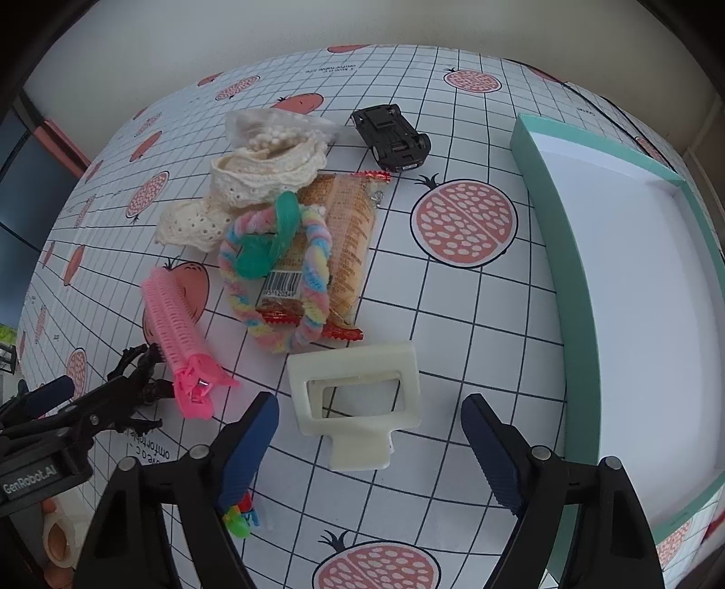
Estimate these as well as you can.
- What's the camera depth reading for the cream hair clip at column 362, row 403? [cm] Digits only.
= 12.8
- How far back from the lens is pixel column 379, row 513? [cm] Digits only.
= 11.1
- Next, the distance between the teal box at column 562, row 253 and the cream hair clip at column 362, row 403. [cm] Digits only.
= 12.9
